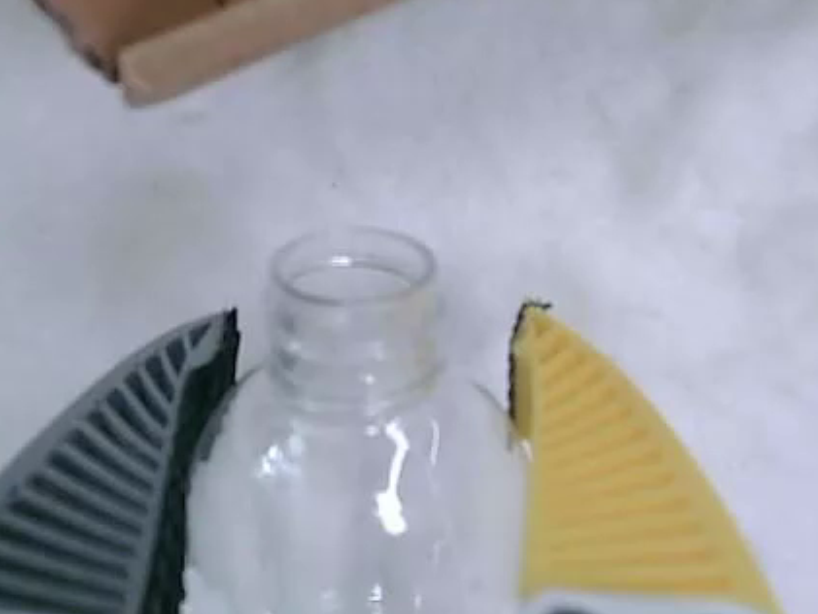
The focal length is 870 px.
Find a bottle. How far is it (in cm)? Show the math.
Position in the image: (356, 488)
Edge pixels: (205, 442), (525, 456)
Size in pixels = √((525 − 205)² + (456 − 442)²) = 320 px
Real size ≈ 3.7 cm
Depth = focal length × real size ÷ size in pixels = 870 × 3.7 ÷ 320 = 10.1 cm
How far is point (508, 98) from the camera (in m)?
0.130
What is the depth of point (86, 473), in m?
0.092
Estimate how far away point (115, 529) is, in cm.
8.7
